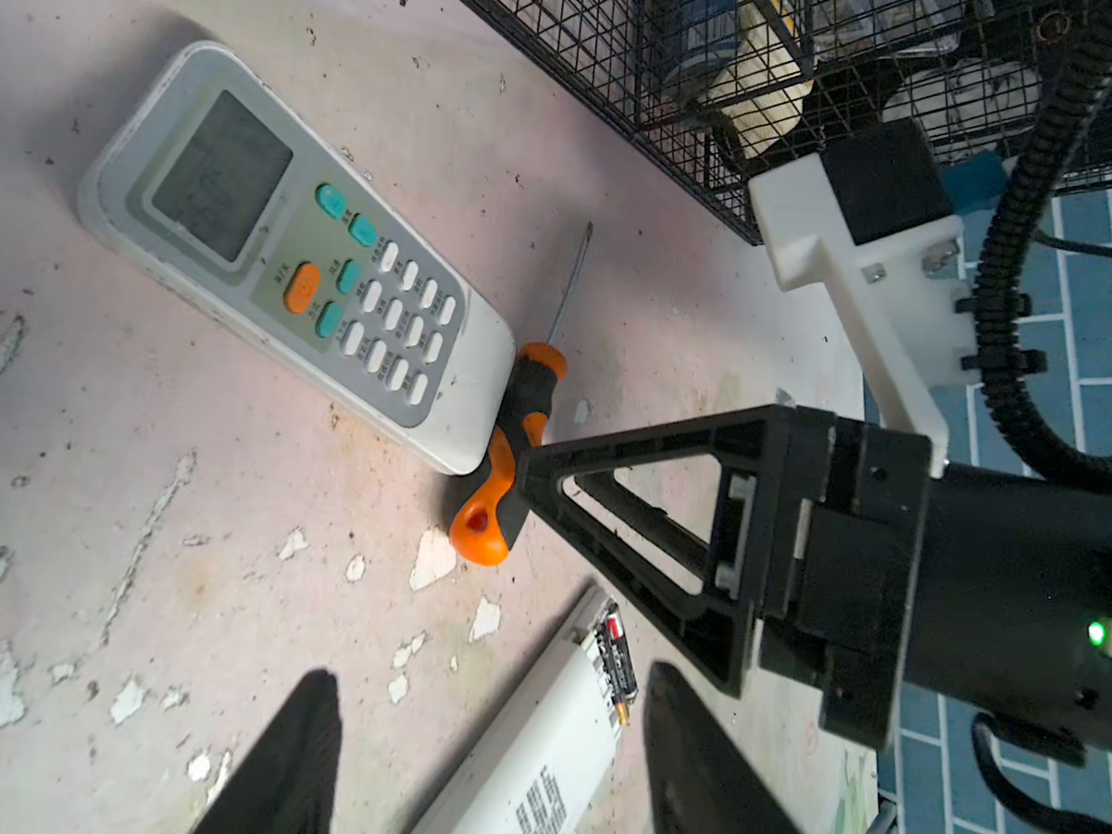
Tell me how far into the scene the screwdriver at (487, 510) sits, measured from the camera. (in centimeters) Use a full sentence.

The estimated depth of the screwdriver at (487, 510) from the camera is 20.3 centimeters.

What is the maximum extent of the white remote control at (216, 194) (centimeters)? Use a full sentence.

The estimate for the length of the white remote control at (216, 194) is 13.2 centimeters.

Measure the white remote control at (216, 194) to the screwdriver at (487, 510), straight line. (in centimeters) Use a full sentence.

As the crow flies, the white remote control at (216, 194) to the screwdriver at (487, 510) is 12.0 centimeters.

